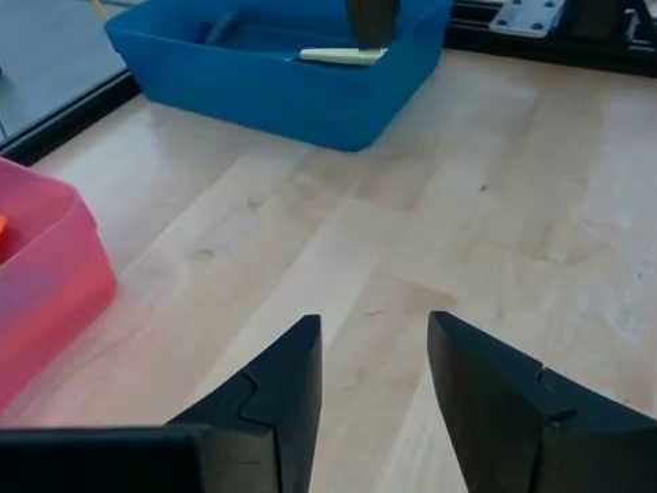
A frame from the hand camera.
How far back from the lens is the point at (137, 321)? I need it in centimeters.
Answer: 24.5 centimeters
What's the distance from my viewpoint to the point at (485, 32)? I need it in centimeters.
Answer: 40.8 centimeters
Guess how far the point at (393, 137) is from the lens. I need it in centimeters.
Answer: 34.1 centimeters
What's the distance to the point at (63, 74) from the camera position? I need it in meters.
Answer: 2.441 meters
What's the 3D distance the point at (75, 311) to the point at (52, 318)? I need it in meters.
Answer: 0.013 meters
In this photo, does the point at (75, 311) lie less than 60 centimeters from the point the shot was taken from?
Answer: yes
